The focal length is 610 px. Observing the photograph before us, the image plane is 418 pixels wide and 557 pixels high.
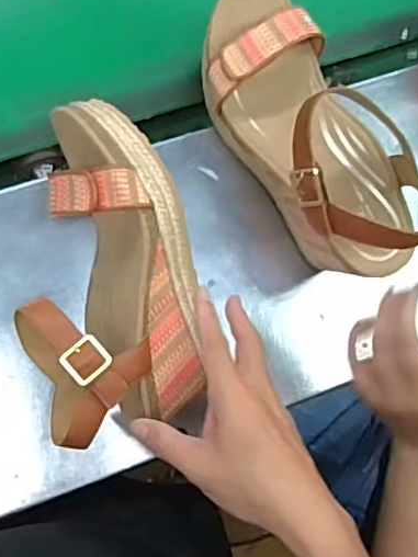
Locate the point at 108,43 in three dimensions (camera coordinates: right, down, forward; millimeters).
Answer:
(-91, -208, 546)

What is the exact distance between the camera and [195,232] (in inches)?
20.87

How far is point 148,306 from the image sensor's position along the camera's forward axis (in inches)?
17.35

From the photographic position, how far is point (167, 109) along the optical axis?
1.791 ft

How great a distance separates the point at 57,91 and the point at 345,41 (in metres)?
0.281

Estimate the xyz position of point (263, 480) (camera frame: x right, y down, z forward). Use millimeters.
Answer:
(31, 118, 359)

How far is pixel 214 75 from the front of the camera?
0.493m

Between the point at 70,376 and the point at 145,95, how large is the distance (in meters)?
0.270

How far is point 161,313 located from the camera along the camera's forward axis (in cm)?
44.7

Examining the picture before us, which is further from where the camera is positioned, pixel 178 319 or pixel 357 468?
pixel 357 468

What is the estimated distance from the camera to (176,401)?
0.453 m

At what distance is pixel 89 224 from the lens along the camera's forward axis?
1.651 feet

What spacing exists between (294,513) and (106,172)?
24.5cm

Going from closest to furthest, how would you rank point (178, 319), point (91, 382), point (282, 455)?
1. point (282, 455)
2. point (91, 382)
3. point (178, 319)

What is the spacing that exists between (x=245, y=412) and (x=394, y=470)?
0.442ft

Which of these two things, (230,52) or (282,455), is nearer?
(282,455)

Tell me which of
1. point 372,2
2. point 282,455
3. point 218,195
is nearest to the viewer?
point 282,455

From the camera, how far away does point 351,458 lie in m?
0.631

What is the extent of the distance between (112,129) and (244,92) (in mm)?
134

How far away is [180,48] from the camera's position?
1.827 feet

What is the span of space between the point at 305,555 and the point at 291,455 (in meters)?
0.055

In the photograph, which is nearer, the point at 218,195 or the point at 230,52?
the point at 230,52

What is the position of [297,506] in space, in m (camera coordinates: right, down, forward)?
(0.049, 0.129, 0.351)
